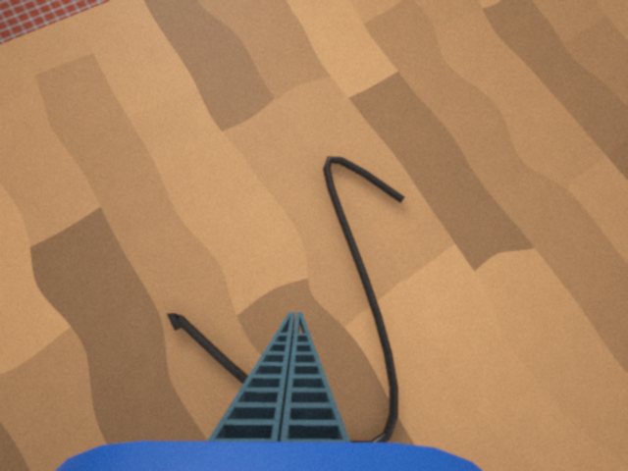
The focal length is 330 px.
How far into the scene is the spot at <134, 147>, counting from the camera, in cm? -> 21.5cm
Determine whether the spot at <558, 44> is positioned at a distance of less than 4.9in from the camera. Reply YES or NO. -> NO
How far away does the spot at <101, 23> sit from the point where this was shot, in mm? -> 236mm
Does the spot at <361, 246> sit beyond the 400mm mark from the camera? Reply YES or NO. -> NO
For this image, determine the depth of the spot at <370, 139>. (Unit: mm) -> 229mm
